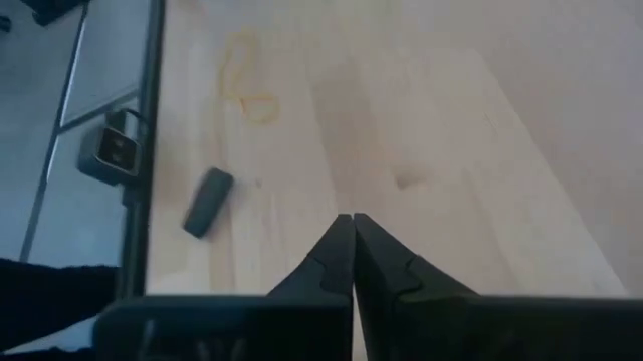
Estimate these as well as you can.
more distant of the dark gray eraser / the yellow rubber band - the yellow rubber band
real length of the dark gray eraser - 5.9cm
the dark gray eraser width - 2.4cm
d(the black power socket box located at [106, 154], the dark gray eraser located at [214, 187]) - 12.0cm
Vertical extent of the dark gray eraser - 1.8cm
